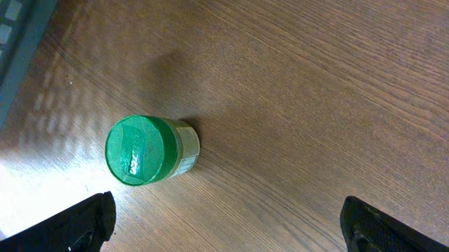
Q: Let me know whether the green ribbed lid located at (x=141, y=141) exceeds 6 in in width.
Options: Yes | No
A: No
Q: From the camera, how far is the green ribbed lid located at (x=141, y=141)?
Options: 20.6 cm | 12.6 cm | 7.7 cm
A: 20.6 cm
